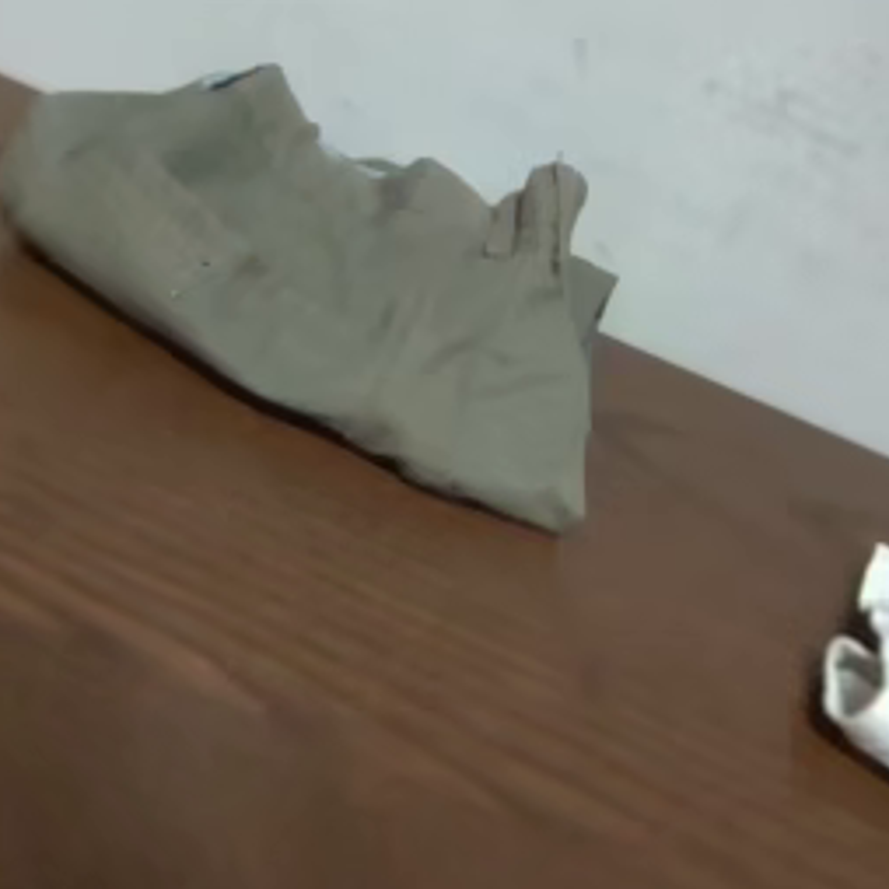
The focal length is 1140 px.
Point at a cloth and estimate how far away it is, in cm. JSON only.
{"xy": [393, 302], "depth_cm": 46.2}
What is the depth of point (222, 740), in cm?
31.2
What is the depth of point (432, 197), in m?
0.501
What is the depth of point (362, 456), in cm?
44.8
